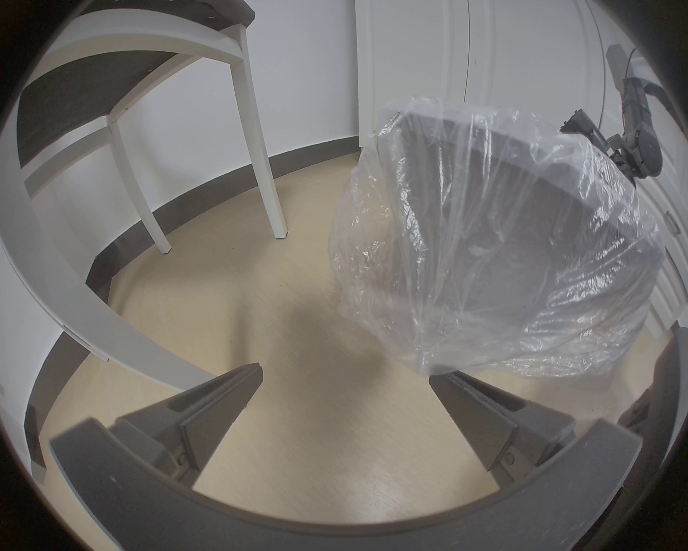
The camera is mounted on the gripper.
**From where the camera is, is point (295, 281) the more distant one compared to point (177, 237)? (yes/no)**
no

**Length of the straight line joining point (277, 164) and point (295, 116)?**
22 cm

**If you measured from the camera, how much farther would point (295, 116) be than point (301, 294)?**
30 cm

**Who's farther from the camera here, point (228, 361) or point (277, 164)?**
point (277, 164)

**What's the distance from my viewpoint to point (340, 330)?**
25 cm

